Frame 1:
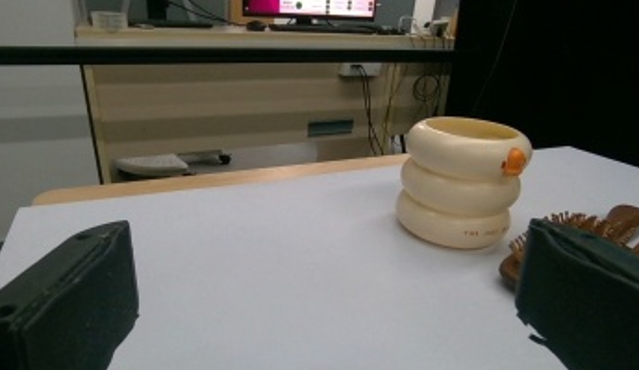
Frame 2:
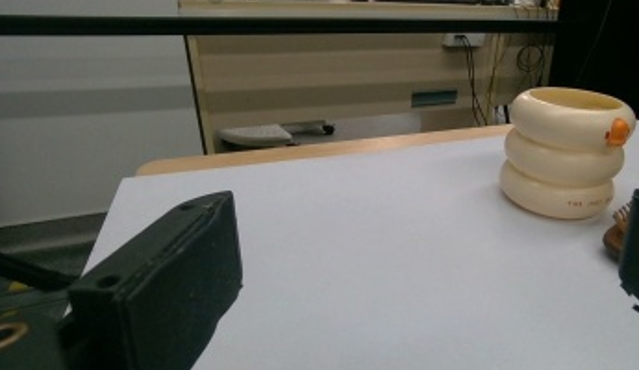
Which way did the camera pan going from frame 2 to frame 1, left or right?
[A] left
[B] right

[B] right

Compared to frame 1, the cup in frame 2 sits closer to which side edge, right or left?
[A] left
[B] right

[B] right

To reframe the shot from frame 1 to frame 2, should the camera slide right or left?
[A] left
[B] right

[A] left

